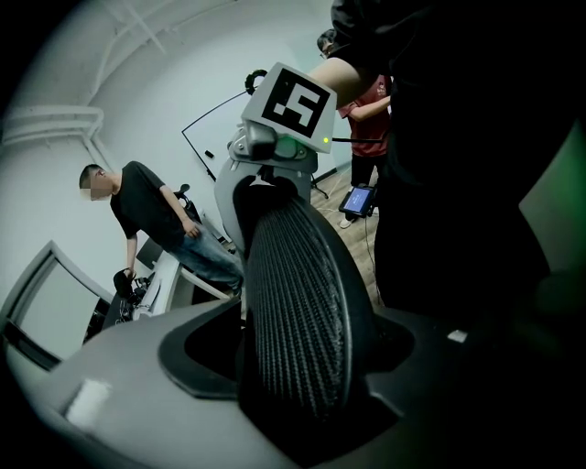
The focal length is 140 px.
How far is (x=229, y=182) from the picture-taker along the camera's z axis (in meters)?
0.138

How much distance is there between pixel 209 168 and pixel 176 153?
587mm

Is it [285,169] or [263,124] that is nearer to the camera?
[263,124]

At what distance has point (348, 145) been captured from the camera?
2.172m

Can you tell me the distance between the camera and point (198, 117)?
1292mm

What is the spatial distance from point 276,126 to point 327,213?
1.765m

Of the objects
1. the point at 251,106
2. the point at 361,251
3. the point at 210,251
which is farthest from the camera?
the point at 361,251

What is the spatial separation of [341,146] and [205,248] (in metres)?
2.561

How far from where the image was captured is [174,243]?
87.2cm

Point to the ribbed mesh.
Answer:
(302,312)

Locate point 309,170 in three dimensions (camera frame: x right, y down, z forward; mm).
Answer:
(20, -77, 167)

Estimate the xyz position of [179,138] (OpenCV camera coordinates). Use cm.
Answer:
(-151.7, -124.1, 132.6)

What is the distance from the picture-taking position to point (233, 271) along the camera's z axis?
138.8 centimetres

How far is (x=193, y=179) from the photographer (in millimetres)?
1675

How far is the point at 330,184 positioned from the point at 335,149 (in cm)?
66.2

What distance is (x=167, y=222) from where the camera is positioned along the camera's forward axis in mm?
789

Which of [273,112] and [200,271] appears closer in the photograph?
[273,112]

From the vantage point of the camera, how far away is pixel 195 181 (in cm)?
169.6
